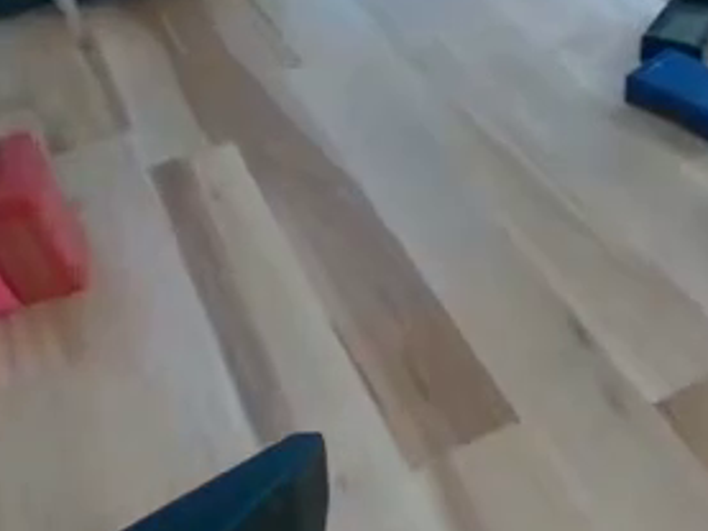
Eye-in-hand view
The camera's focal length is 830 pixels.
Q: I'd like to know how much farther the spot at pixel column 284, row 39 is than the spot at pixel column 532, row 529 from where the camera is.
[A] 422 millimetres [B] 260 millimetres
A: B
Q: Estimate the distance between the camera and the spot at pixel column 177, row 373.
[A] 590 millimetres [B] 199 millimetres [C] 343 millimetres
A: C
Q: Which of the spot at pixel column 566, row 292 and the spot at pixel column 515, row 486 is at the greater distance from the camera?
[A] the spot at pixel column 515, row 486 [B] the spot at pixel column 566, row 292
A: B
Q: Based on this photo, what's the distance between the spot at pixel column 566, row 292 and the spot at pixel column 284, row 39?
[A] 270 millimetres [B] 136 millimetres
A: A
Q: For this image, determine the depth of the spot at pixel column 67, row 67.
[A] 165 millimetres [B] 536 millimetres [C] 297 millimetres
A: B
